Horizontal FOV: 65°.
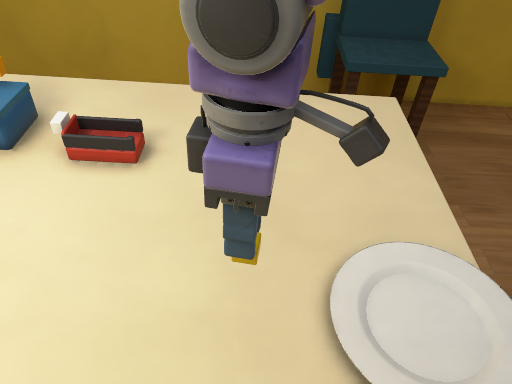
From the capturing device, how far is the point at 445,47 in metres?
2.396

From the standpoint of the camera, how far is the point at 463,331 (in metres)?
0.532

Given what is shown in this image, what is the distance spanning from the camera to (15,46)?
96.21 inches

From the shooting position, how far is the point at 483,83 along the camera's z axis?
2543mm

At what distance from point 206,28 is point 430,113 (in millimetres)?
2594

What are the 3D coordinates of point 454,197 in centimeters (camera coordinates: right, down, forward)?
(95.2, 2.6, 193.1)

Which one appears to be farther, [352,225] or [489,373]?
[352,225]

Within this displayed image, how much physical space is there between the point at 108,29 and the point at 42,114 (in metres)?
1.735

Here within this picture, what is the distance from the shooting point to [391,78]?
8.310ft

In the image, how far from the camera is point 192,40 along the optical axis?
0.230 meters

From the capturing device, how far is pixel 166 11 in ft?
7.515

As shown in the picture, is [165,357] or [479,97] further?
[479,97]

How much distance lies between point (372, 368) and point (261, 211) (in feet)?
0.966

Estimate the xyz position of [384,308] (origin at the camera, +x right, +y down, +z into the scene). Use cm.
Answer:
(17.6, 15.9, 55.1)

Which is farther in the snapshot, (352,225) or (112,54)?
(112,54)

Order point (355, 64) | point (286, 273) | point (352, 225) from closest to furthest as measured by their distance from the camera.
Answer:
point (286, 273)
point (352, 225)
point (355, 64)

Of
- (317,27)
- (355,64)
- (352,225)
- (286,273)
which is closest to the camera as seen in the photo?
(286,273)

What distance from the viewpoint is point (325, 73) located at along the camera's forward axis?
2.340 metres

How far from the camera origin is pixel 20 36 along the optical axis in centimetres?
240.2

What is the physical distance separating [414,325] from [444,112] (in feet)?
7.669

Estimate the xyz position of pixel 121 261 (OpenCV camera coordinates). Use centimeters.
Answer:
(-19.8, 10.2, 59.1)

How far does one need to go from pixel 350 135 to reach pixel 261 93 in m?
0.068

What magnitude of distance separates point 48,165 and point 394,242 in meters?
0.624
